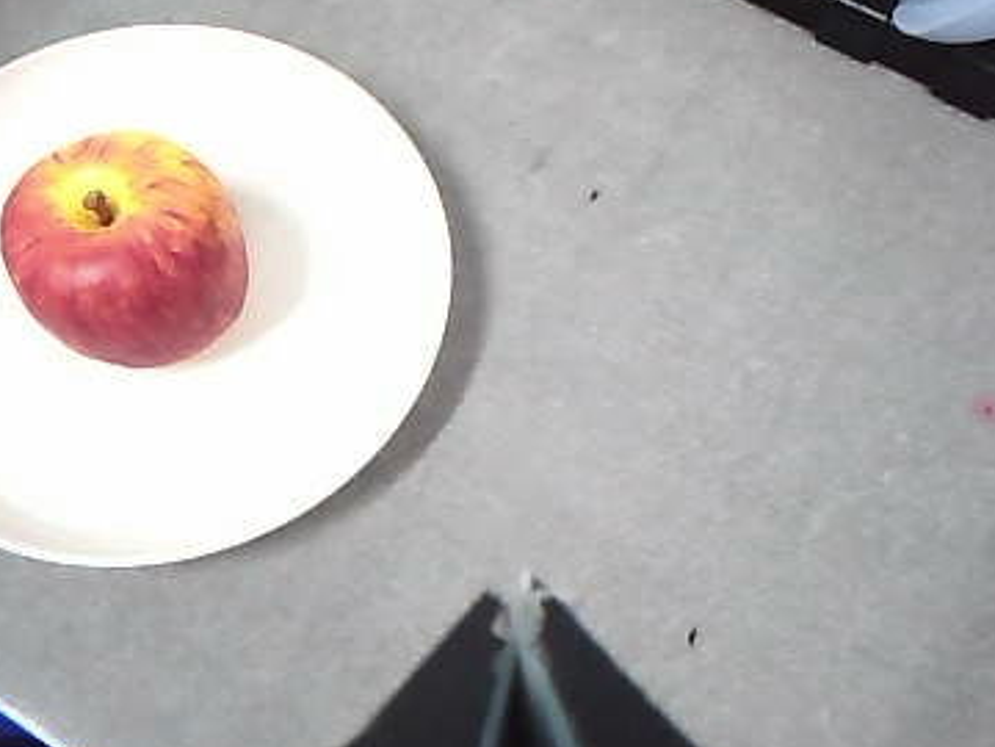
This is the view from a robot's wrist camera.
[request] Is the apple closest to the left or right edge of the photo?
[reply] Left.
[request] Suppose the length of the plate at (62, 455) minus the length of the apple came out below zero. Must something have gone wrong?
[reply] Yes.
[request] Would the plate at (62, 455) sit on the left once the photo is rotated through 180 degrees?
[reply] No.
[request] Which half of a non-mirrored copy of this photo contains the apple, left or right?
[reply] Left.
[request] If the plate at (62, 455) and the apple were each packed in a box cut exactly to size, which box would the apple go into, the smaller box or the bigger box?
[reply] The smaller box.
